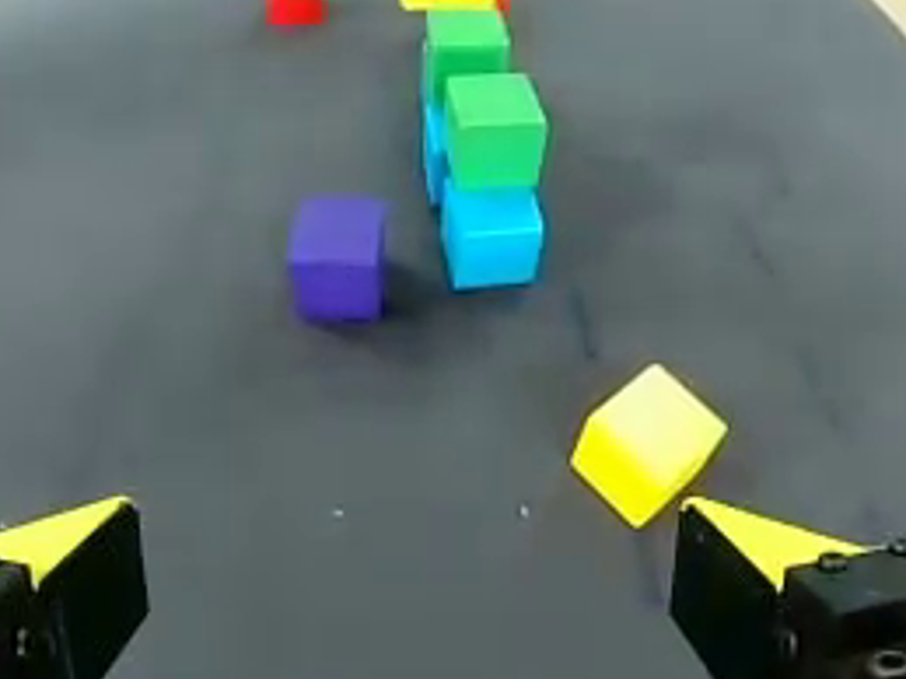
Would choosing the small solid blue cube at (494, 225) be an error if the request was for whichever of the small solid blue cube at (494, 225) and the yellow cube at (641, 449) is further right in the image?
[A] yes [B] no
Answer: [A] yes
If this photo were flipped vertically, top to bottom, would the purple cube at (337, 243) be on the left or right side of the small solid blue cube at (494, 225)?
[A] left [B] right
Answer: [A] left
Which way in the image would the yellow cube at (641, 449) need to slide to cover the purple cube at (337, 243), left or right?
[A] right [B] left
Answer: [B] left
